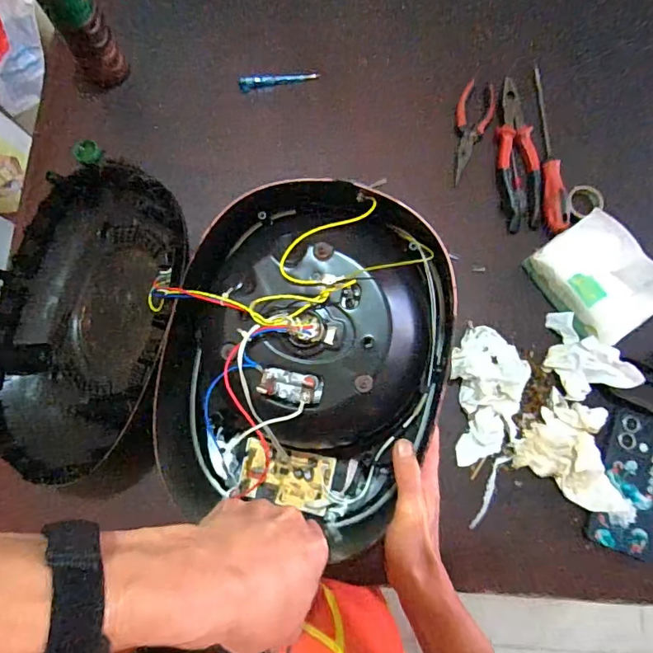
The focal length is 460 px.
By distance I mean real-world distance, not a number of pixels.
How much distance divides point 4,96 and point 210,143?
3.657 ft

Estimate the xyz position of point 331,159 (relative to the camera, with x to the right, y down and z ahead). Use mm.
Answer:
(6, -233, 648)

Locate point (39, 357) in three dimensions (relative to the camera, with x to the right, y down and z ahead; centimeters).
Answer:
(-35.4, 3.8, 57.3)

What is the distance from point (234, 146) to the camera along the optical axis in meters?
0.680

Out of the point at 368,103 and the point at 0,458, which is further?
the point at 368,103

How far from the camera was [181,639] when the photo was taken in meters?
0.219

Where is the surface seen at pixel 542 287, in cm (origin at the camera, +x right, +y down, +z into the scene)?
(27.6, -5.0, 59.4)

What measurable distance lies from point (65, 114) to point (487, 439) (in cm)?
70.9

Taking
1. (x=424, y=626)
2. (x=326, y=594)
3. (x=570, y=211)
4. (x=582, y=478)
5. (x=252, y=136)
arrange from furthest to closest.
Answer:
1. (x=252, y=136)
2. (x=570, y=211)
3. (x=582, y=478)
4. (x=326, y=594)
5. (x=424, y=626)

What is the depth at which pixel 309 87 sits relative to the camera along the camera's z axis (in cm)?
65.9

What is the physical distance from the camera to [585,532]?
1.790ft

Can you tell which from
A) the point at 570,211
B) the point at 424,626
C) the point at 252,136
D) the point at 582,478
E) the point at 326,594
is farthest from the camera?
the point at 252,136

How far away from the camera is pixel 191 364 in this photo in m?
0.519

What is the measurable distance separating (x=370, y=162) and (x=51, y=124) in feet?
1.465

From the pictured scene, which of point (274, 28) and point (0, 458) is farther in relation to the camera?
point (274, 28)

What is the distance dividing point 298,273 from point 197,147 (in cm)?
39.3

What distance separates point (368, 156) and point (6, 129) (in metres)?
1.061

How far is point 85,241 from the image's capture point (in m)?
0.574

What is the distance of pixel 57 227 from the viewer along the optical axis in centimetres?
57.2

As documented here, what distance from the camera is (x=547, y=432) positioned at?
21.42 inches

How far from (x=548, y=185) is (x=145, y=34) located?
583mm

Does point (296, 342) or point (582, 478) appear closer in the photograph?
point (296, 342)

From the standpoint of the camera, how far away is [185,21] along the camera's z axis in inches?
24.88
